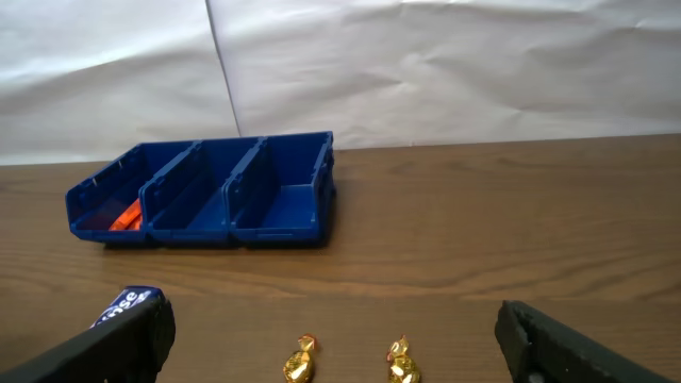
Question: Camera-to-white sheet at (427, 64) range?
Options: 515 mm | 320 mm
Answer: 515 mm

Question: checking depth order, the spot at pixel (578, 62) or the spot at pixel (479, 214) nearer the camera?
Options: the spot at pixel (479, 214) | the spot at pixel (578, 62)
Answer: the spot at pixel (479, 214)

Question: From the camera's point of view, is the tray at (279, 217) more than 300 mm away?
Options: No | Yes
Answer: Yes

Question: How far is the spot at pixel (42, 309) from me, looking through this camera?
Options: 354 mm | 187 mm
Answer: 354 mm

